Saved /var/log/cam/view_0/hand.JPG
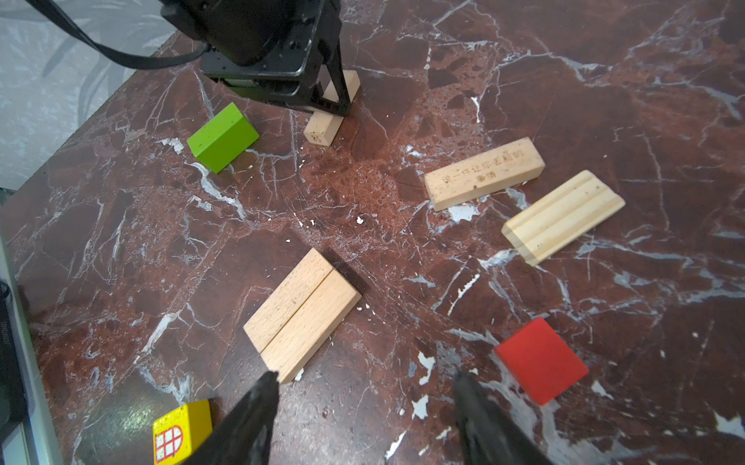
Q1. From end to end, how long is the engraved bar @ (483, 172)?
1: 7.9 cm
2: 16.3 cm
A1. 1

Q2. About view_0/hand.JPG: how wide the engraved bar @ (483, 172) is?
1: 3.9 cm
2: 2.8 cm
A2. 2

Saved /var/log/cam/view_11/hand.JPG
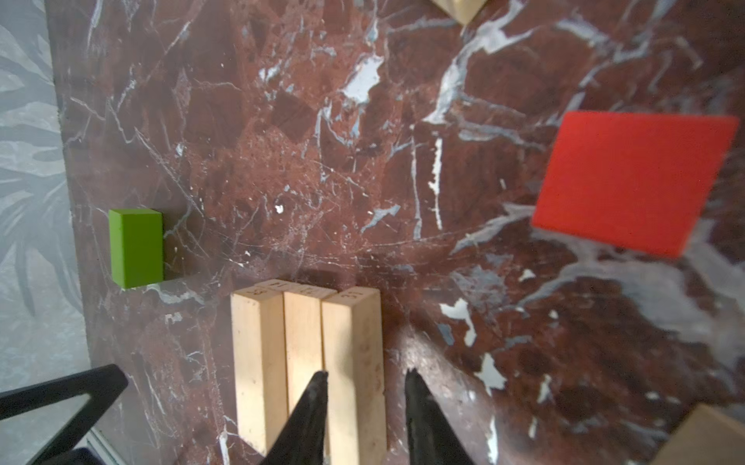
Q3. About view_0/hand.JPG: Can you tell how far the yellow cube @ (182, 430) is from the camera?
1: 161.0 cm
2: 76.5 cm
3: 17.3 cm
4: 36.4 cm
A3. 3

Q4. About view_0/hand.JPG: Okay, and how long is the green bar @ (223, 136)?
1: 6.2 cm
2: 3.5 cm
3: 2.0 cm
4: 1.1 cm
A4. 1

